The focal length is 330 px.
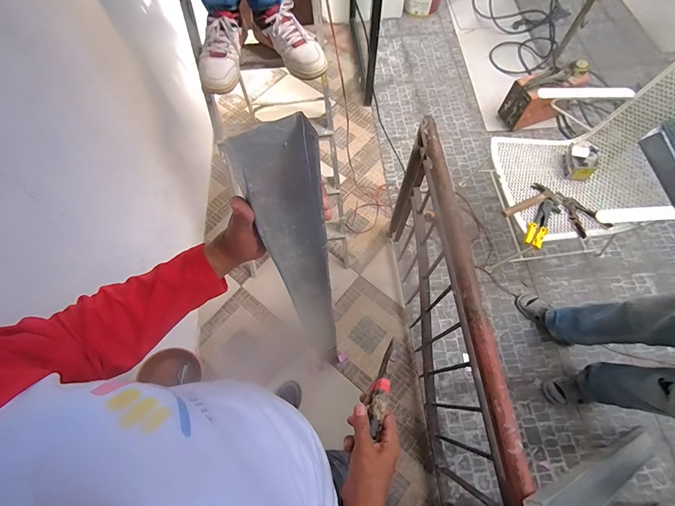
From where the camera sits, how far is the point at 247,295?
65.70 inches

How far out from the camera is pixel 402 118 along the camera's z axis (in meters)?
2.163

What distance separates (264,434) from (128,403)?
0.160 m

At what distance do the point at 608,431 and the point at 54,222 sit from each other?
7.028ft

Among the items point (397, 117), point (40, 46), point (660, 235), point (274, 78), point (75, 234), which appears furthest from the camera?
point (274, 78)

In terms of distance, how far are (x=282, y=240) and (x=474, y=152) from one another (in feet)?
6.280

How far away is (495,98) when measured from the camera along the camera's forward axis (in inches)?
87.32

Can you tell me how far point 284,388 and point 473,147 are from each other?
5.716 ft

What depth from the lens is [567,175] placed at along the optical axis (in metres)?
1.505

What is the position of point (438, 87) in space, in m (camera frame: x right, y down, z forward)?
(0.701, -1.147, 2.294)

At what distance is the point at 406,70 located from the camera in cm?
239.2

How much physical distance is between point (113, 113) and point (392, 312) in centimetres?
134.5

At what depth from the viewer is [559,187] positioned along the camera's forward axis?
4.960 ft

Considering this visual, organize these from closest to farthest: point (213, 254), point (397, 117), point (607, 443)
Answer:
point (213, 254) < point (607, 443) < point (397, 117)

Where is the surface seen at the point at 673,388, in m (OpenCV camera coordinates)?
(0.963, 0.390, 0.951)

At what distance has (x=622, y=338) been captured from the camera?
1181mm

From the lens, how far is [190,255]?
1.298 ft

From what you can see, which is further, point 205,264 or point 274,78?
point 274,78

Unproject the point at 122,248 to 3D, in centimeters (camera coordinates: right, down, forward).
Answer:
(-71.4, -1.7, 110.3)

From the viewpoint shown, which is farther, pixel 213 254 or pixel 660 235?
pixel 660 235

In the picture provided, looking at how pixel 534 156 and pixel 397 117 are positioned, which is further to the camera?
pixel 397 117

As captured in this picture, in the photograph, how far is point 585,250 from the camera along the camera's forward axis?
1.688m

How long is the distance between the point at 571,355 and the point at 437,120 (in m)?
1.540
